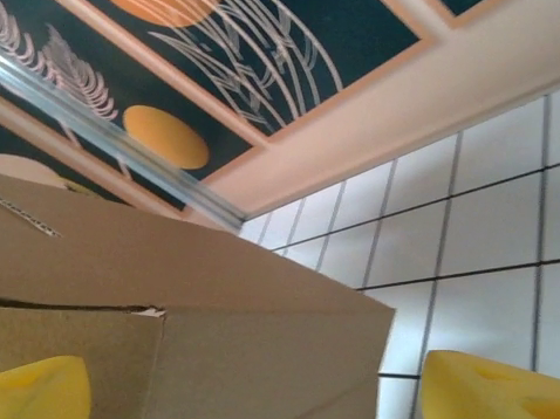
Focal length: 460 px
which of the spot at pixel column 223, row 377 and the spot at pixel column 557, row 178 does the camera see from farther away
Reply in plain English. Of the spot at pixel column 223, row 377 and the spot at pixel column 557, row 178, the one farther from the camera is the spot at pixel column 557, row 178.
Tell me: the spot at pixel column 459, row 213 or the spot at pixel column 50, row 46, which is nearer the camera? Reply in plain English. Measured from the camera, the closer of the spot at pixel column 459, row 213 and the spot at pixel column 50, row 46 is the spot at pixel column 459, row 213.
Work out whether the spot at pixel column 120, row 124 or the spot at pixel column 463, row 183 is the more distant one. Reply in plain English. When the spot at pixel column 120, row 124 and the spot at pixel column 463, row 183 are compared by camera distance, the farther is the spot at pixel column 120, row 124.
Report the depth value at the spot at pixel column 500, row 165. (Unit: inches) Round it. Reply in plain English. From where the picture was taken, the spot at pixel column 500, row 165 is about 19 inches away.
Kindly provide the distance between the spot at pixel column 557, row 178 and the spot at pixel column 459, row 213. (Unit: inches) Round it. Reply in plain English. The spot at pixel column 557, row 178 and the spot at pixel column 459, row 213 sit about 4 inches from each other.
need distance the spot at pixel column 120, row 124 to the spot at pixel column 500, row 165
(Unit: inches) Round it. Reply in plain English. The real-world distance between the spot at pixel column 120, row 124 and the spot at pixel column 500, row 165 is approximately 26 inches.
